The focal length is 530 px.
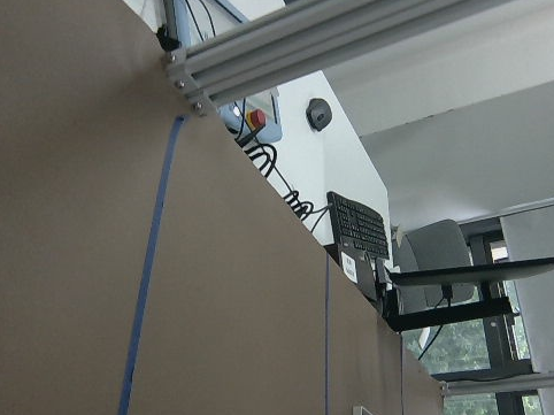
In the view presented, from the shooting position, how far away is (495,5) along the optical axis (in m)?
0.462

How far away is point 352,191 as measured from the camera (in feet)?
4.824

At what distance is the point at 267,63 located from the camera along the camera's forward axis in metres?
0.522

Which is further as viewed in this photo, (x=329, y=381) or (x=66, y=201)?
(x=329, y=381)

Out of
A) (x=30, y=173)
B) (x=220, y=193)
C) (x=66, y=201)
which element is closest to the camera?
(x=30, y=173)

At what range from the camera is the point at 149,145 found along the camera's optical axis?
497 millimetres

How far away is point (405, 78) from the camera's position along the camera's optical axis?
2518 mm

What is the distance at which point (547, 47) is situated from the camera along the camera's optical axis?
2256mm

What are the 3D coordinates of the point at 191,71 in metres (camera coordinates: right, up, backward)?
(-0.085, 0.134, -0.535)

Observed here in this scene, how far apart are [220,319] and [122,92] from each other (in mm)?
236

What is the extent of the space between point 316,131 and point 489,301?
0.565 meters

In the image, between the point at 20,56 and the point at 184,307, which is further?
the point at 184,307

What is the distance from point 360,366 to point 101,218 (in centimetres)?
60.9

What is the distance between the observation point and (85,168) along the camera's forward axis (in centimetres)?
41.4

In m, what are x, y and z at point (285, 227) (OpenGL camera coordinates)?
(0.012, -0.027, -0.738)

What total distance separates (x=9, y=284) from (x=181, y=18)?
0.538 meters

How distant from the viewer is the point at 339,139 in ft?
4.805

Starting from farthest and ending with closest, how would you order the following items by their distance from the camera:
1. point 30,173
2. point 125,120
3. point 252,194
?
point 252,194 > point 125,120 > point 30,173

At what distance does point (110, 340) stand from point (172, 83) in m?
0.273

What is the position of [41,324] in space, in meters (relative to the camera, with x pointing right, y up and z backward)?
(-0.153, -0.076, -0.343)

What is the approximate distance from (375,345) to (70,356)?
2.400 ft

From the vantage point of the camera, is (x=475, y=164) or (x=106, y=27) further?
(x=475, y=164)

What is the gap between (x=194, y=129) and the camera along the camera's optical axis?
1.887 feet
